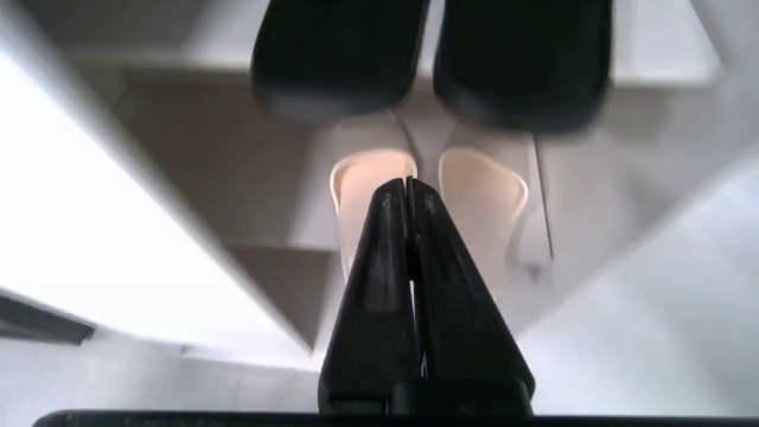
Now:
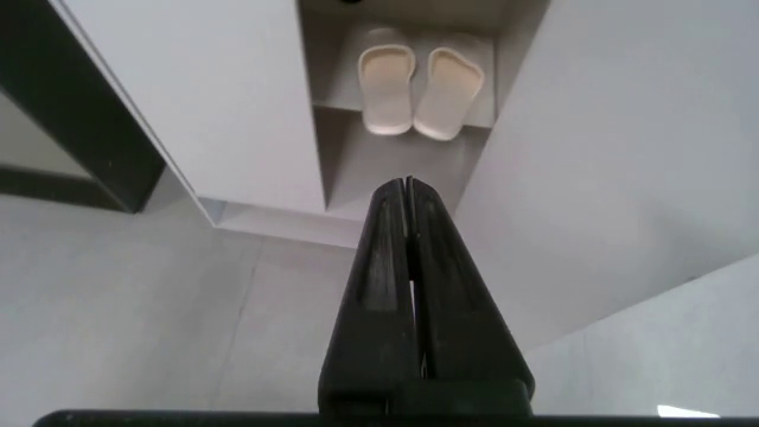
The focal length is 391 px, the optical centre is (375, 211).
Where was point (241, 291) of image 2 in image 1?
out of view
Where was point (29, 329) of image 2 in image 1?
out of view
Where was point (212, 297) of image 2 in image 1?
out of view
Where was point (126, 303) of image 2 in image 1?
out of view
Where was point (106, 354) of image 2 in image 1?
out of view
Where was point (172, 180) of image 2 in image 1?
hidden
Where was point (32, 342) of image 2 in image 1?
out of view
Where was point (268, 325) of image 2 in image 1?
out of view
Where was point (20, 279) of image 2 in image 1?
out of view
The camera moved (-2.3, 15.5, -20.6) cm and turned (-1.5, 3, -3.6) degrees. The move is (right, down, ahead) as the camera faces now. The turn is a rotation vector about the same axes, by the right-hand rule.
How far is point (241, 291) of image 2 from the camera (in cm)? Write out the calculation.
In image 1: out of view, so can't triangulate
Depth ≈ 85.1 cm
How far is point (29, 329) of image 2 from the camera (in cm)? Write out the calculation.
In image 1: out of view, so can't triangulate
Depth ≈ 81.8 cm
